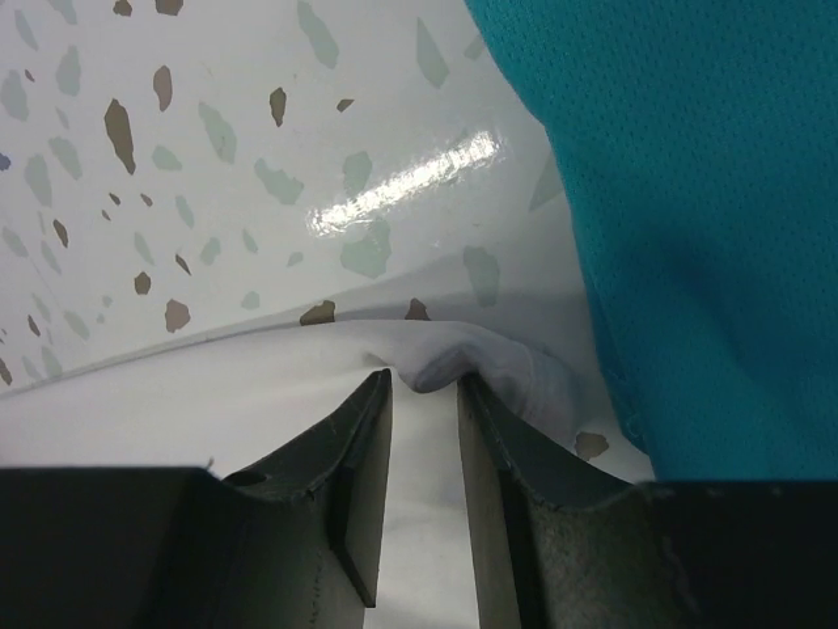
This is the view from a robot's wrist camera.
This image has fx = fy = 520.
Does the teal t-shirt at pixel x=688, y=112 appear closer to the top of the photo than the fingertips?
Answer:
yes
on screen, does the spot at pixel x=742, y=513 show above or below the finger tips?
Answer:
below
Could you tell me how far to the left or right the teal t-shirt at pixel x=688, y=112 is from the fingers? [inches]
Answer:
right: 1.6
